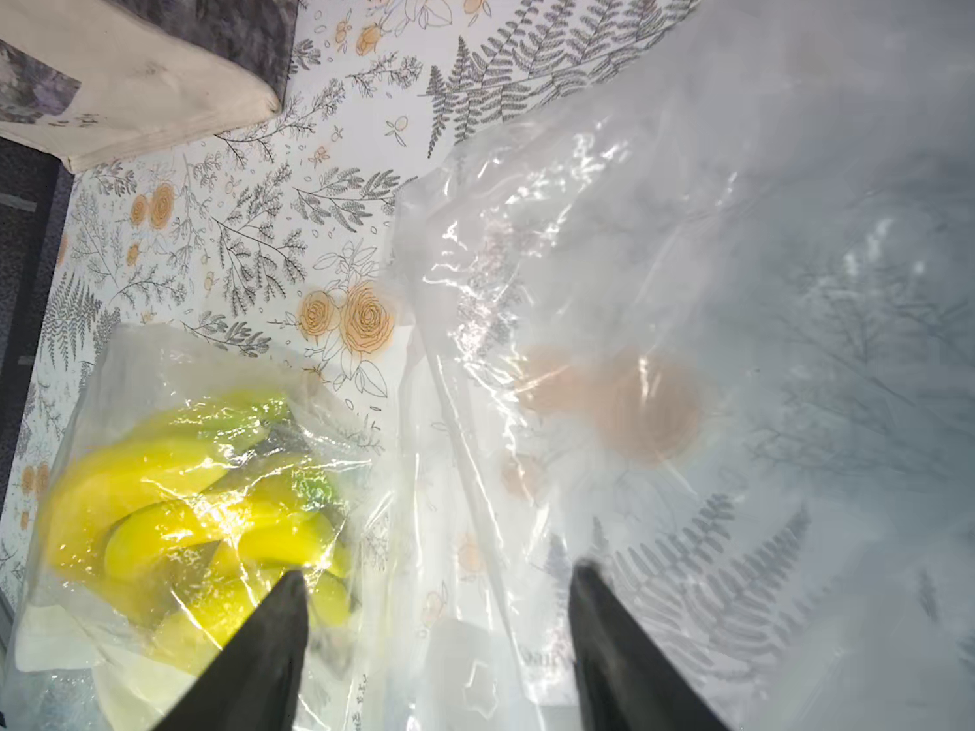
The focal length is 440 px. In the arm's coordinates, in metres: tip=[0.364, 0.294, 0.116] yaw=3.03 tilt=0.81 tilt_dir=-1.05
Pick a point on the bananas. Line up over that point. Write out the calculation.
Bananas: pixel (151, 490)
Where the gripper would land: (564, 511)
Offset right in the picture: about -0.169 m
Offset up in the picture: about 0.003 m
Picture right, in the arm's axes = (cos(yaw), sin(yaw)) = (cos(3.03), sin(3.03)) = (-0.994, 0.111)
Picture up, in the arm's axes = (-sin(yaw), cos(yaw)) = (-0.111, -0.994)
Move = offset right * picture right + offset up * picture up = -0.169 * (-0.994, 0.111) + 0.003 * (-0.111, -0.994) = (0.168, -0.022) m
New position = tip + move = (0.364, 0.294) + (0.168, -0.022) = (0.532, 0.272) m
Distance to move = sqrt(0.168^2 + (-0.022)^2) = 0.169 m
Lined up before moving (within 0.02 m)? 0.169 >= 0.02, so no
